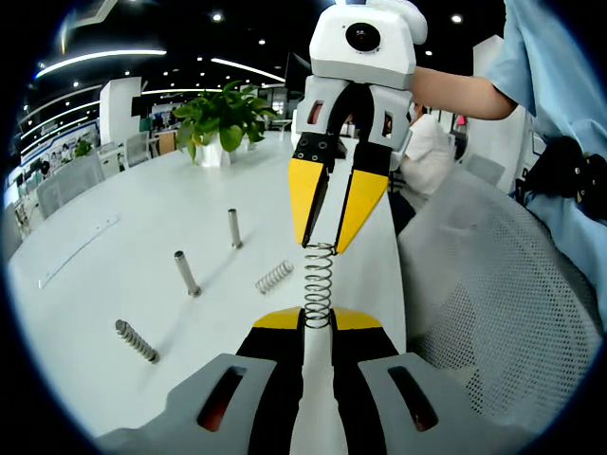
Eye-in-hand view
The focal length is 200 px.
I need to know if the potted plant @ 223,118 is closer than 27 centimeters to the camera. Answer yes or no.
No.
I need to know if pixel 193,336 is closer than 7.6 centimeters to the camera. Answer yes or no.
No.
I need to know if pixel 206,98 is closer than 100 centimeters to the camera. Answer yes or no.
Yes.
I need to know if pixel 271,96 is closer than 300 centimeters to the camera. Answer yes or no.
No.
